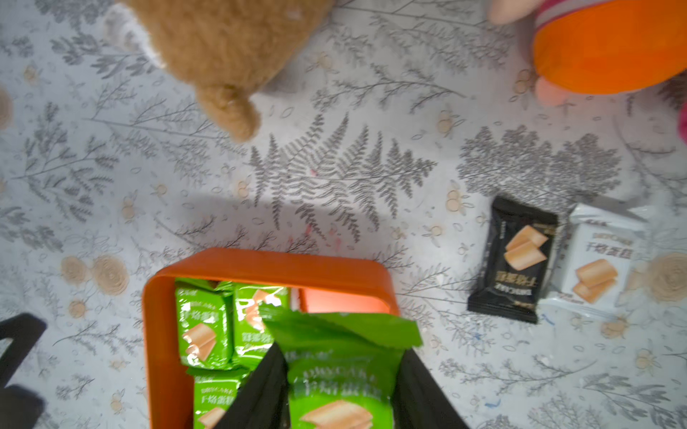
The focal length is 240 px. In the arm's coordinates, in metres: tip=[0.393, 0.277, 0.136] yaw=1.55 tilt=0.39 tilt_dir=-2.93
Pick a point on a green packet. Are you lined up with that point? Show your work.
Green packet: pixel (342, 350)
Where the gripper would land: (341, 351)
Offset right in the picture ≈ 0.002 m
Offset up in the picture ≈ 0.012 m
Picture right, in the arm's axes = (cos(yaw), sin(yaw)) = (cos(1.55), sin(1.55)) = (0.021, 1.000)
Picture up, in the arm's axes = (-sin(yaw), cos(yaw)) = (-1.000, 0.021)
Move = offset right · picture right + offset up · picture up = 0.002 · (0.021, 1.000) + 0.012 · (-1.000, 0.021) = (-0.012, 0.002) m
Target = tip + move = (0.393, 0.277) + (-0.012, 0.002) = (0.381, 0.279) m
Length of the move = √((-0.012)² + 0.002²) = 0.012 m
Lined up (within 0.02 m)? 0.012 < 0.02, so yes
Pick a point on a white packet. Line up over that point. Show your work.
White packet: pixel (597, 255)
Where the gripper would land: (341, 351)
Offset right in the picture ≈ 0.183 m
Offset up in the picture ≈ 0.017 m
Picture right, in the arm's axes = (cos(yaw), sin(yaw)) = (cos(1.55), sin(1.55)) = (0.021, 1.000)
Picture up, in the arm's axes = (-sin(yaw), cos(yaw)) = (-1.000, 0.021)
Move = offset right · picture right + offset up · picture up = 0.183 · (0.021, 1.000) + 0.017 · (-1.000, 0.021) = (-0.013, 0.183) m
Target = tip + move = (0.393, 0.277) + (-0.013, 0.183) = (0.380, 0.460) m
Length of the move = √((-0.013)² + 0.183²) = 0.183 m
Already lined up (within 0.02 m)? 0.183 ≥ 0.02, so no
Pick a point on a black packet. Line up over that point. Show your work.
Black packet: pixel (506, 292)
Where the gripper would land: (341, 351)
Offset right in the picture ≈ 0.119 m
Offset up in the picture ≈ -0.013 m, ignoring height (the point only appears above the landing spot because of the viewpoint)
Picture right, in the arm's axes = (cos(yaw), sin(yaw)) = (cos(1.55), sin(1.55)) = (0.021, 1.000)
Picture up, in the arm's axes = (-sin(yaw), cos(yaw)) = (-1.000, 0.021)
Move = offset right · picture right + offset up · picture up = 0.119 · (0.021, 1.000) + (-0.013) · (-1.000, 0.021) = (0.015, 0.119) m
Target = tip + move = (0.393, 0.277) + (0.015, 0.119) = (0.408, 0.396) m
Length of the move = √(0.015² + 0.119²) = 0.120 m
Already lined up (within 0.02 m)? 0.120 ≥ 0.02, so no
